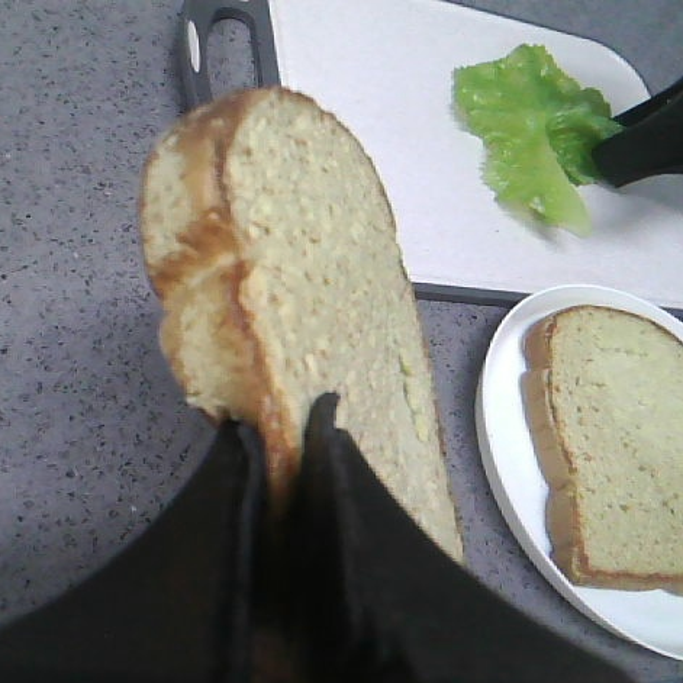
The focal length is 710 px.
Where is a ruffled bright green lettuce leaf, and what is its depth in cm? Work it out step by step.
Location: (540, 123)
Endpoints: (455, 108), (591, 149)
Apparent size = sqrt((591 - 455)^2 + (149 - 108)^2) = 142 px
Real size: about 8.8 cm
Distance = focal length * real size / apparent size = 710 * 8.8 / 142 = 44.0 cm
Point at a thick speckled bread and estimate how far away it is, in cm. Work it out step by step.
Location: (648, 511)
Endpoints: (611, 309), (662, 587)
Apparent size = sqrt((662 - 611)^2 + (587 - 309)^2) = 283 px
Real size: about 13.9 cm
Distance = focal length * real size / apparent size = 710 * 13.9 / 283 = 34.9 cm
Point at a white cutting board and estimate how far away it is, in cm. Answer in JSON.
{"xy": [374, 61], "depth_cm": 44.5}
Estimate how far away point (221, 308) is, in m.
0.117
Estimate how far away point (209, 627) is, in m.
0.062
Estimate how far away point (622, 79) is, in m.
0.540
